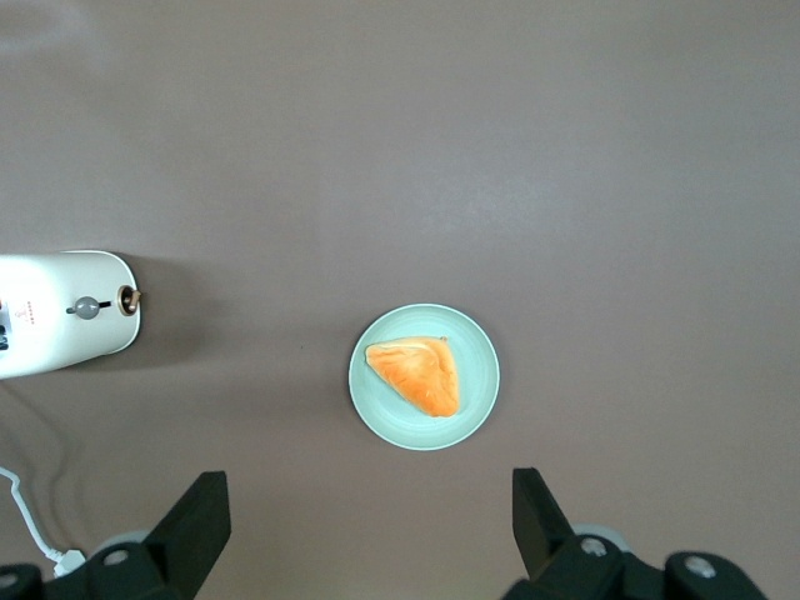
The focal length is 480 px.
What's the depth of the plate in this frame (centimeters)?
Answer:
64.2
How wide is the plate from the gripper's point of view (centimeters)?
Answer:
20.1
Could you estimate how far the toaster is from the camera (centimeters)?
Answer:
49.9
